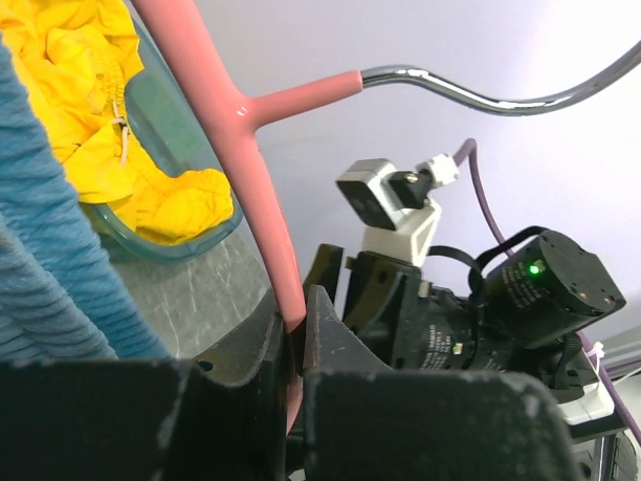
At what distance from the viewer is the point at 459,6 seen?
546 mm

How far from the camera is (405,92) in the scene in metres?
0.600

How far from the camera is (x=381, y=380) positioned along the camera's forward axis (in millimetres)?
33

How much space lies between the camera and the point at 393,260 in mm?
240

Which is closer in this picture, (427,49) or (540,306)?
(540,306)

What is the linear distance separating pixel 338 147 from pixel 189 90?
0.587 metres

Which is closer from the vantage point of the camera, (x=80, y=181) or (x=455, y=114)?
(x=80, y=181)

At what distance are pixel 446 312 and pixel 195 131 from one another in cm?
46.5

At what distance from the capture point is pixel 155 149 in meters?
0.589

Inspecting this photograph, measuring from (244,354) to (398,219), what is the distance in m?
0.177

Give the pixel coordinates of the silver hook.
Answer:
(492, 103)

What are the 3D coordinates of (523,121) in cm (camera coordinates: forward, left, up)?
(58.4, -29.0, 17.1)

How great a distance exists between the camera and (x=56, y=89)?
378mm

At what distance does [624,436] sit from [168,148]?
0.800 m

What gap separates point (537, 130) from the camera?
587 mm

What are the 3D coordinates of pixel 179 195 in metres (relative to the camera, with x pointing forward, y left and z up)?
(0.510, 0.176, 0.056)

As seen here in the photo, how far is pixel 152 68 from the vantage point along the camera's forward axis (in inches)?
22.57

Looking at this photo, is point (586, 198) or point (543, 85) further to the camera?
point (586, 198)
